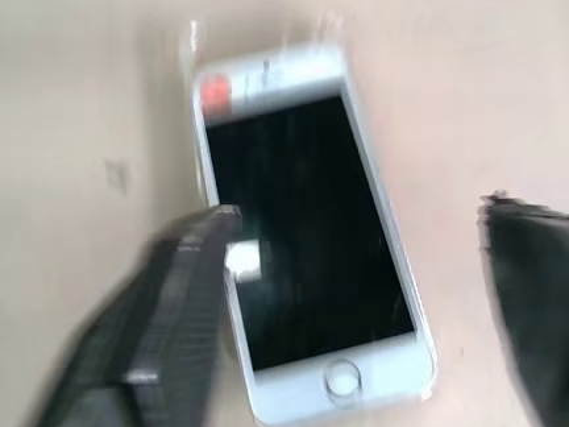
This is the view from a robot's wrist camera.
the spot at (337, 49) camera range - 7 inches.
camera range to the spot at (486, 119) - 7 inches.
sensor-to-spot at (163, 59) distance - 8 inches.
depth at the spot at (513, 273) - 4 inches.
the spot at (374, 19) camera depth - 8 inches.
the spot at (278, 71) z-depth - 7 inches.
